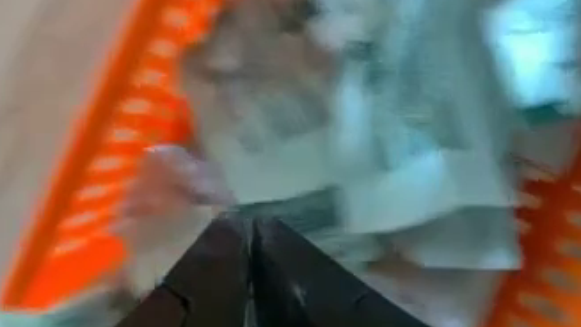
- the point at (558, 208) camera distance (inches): 5.7
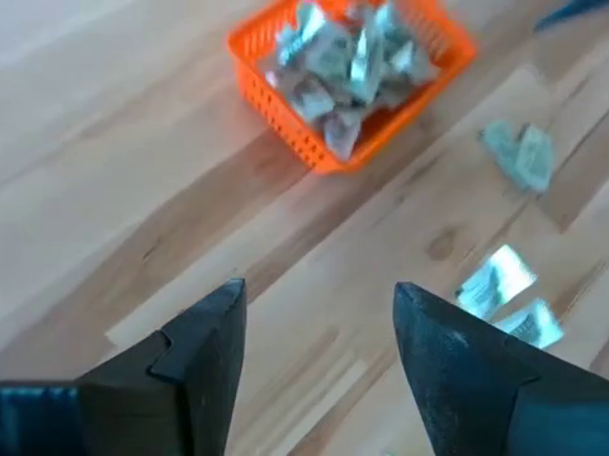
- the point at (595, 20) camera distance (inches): 17.1
